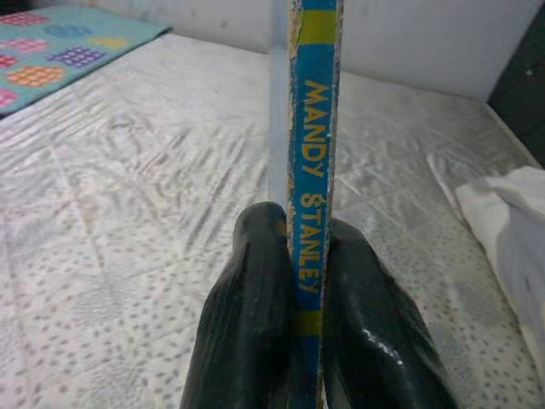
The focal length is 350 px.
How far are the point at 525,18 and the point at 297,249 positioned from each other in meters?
1.412

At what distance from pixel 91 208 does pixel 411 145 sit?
757 mm

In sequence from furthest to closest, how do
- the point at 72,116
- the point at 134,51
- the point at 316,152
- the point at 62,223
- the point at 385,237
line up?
the point at 134,51 > the point at 72,116 > the point at 385,237 > the point at 62,223 > the point at 316,152

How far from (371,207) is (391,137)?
0.330 meters

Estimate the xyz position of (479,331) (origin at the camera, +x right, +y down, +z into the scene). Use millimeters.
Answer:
(294, 184, 500)

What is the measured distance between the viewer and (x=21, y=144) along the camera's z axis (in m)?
0.647

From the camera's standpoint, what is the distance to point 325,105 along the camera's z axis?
0.063 m

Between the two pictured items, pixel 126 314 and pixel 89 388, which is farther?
pixel 126 314

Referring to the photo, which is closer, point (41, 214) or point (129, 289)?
point (129, 289)

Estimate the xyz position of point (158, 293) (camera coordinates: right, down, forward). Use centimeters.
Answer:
(-15.4, 11.8, 45.6)

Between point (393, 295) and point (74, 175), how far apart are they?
2.161 feet

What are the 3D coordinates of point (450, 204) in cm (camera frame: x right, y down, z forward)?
(36.8, 0.0, 73.3)

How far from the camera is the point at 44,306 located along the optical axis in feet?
1.371

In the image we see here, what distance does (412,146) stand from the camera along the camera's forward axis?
0.905m

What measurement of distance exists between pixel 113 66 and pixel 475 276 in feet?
3.345

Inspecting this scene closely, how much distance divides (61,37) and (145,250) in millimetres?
928

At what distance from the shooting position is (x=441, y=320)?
50.2cm

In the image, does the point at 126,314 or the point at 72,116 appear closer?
the point at 126,314

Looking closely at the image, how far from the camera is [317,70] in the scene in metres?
0.062

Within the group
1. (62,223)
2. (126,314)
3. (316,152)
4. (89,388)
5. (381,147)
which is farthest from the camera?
(381,147)

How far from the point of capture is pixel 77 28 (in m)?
1.136

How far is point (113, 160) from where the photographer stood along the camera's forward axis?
0.652 m

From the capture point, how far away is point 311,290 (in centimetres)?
7.1
